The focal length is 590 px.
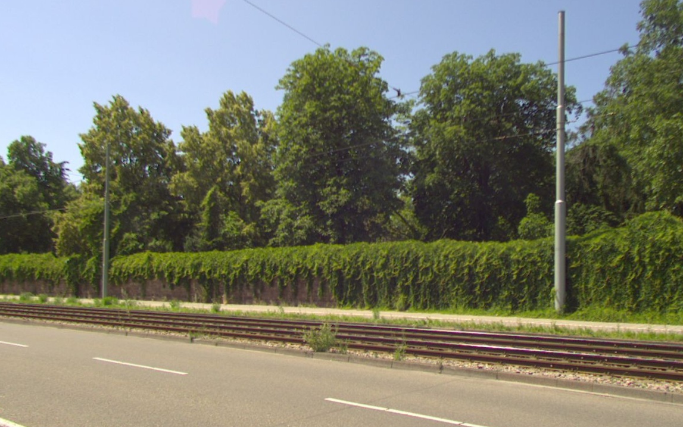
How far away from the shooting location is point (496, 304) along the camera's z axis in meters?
22.2

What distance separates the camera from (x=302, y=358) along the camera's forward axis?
11.7 meters

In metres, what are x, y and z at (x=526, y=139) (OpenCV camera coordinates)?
(10.00, -3.83, 32.63)

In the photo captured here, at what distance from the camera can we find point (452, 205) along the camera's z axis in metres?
30.6

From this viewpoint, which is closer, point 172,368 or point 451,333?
point 172,368

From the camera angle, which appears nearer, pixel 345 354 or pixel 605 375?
pixel 605 375

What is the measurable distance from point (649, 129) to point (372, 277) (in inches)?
489

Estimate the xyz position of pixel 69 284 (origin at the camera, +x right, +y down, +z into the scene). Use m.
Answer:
(-20.68, 5.24, 44.92)

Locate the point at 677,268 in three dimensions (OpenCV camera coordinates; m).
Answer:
(10.42, 1.66, 18.33)

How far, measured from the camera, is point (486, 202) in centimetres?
3173

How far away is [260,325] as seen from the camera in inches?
767

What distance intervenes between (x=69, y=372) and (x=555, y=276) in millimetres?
16498

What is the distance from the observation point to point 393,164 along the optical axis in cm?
3245

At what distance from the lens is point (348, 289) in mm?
26983

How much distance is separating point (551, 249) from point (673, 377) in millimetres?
12431

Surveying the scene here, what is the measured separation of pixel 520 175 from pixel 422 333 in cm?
2077

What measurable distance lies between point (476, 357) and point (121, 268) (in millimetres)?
33651

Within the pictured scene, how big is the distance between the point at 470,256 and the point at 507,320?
3499mm

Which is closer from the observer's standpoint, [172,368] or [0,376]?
[0,376]

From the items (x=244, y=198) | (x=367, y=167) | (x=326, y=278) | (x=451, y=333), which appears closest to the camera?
(x=451, y=333)

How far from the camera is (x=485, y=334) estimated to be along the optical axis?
54.1 feet

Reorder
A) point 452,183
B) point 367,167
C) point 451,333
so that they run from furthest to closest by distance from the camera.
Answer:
point 367,167
point 452,183
point 451,333

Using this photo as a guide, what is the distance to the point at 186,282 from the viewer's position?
35220 mm
